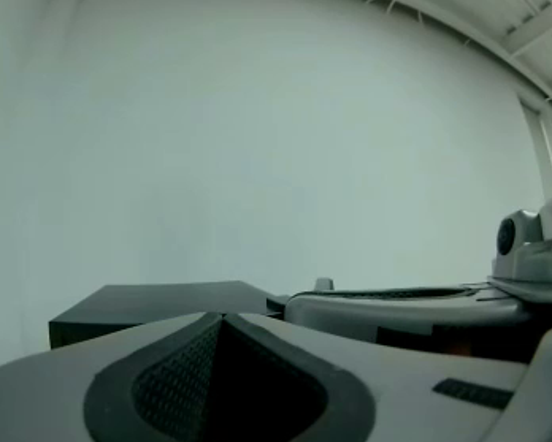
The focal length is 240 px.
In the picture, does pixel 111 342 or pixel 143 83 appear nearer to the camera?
pixel 111 342

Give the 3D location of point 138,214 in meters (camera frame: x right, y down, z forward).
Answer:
(-0.474, -0.016, 0.742)

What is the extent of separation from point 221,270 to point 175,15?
3.955 ft

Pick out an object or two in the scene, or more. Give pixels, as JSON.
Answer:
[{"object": "black box", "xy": [162, 303]}]

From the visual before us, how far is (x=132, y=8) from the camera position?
2.508 ft

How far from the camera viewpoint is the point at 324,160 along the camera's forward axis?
1014mm

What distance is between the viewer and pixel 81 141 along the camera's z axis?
2.209ft

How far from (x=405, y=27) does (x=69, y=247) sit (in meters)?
2.385

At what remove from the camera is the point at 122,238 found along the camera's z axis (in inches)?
28.22

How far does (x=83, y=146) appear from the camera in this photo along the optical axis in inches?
26.57

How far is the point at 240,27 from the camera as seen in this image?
0.947 meters

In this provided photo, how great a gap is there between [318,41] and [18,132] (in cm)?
149.6

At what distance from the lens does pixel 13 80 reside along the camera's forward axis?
1.677ft

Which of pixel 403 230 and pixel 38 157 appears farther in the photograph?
pixel 403 230

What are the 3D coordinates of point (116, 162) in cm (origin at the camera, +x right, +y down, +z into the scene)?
(-57.1, -21.0, 72.2)

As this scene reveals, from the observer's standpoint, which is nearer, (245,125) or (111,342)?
(111,342)

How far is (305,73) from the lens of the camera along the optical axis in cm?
103.5

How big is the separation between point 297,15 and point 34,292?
1.810 meters
